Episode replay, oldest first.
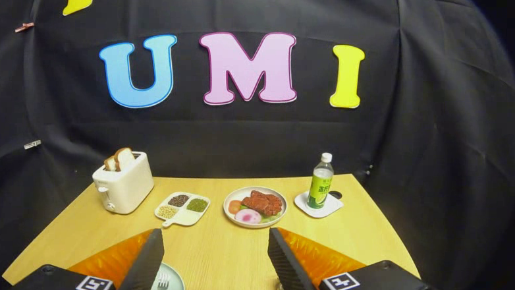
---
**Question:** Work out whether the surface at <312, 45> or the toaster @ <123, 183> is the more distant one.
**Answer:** The surface at <312, 45>

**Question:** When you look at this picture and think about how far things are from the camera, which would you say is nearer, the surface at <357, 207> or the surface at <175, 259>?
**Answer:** The surface at <175, 259>

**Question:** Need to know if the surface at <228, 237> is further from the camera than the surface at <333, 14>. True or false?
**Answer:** False

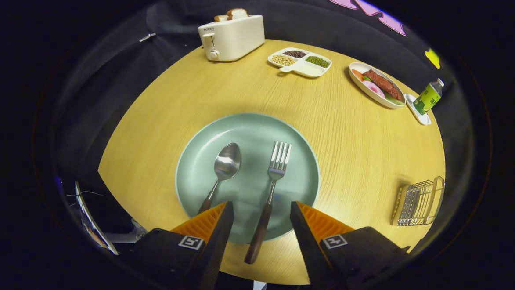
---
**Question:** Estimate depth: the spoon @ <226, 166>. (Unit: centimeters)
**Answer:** Around 20.8 cm

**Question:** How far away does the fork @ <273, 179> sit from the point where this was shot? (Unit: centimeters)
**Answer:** Around 19.6 cm

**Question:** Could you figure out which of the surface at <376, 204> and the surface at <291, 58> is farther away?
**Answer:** The surface at <291, 58>

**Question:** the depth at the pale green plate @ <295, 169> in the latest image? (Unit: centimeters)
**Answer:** Around 19.9 cm

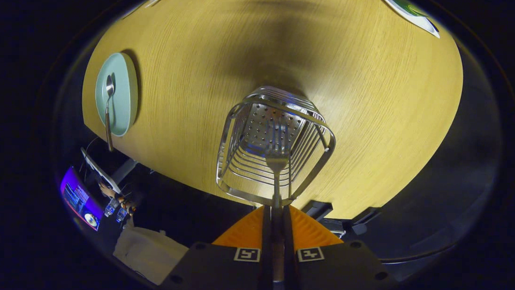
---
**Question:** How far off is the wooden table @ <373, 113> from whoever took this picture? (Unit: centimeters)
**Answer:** Around 15.7 cm

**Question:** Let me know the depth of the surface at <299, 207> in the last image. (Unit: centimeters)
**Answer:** Around 27.7 cm

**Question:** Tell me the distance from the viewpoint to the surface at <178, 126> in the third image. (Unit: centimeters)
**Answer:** Around 22.8 cm

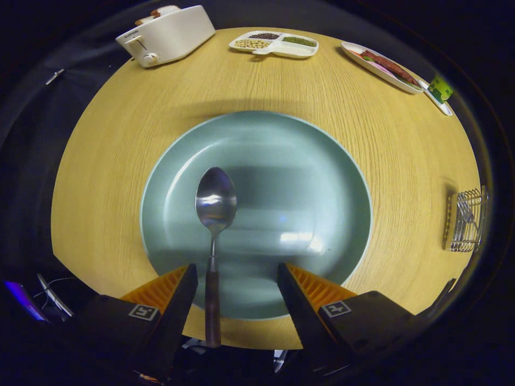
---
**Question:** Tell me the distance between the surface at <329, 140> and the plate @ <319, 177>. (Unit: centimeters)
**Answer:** Around 3.9 cm

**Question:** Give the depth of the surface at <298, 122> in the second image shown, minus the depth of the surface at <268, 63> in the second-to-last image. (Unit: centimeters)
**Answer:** 9.1 cm

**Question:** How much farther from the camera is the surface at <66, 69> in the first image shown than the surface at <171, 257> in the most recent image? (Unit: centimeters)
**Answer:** 47.8 cm

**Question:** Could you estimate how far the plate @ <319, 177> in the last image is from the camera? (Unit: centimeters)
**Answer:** Around 15.5 cm

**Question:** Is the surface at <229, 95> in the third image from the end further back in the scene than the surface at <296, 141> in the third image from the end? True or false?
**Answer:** True

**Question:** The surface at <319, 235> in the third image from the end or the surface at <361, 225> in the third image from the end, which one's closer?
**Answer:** The surface at <319, 235> in the third image from the end

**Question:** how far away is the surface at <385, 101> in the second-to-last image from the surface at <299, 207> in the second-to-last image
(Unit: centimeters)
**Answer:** Around 26.7 cm

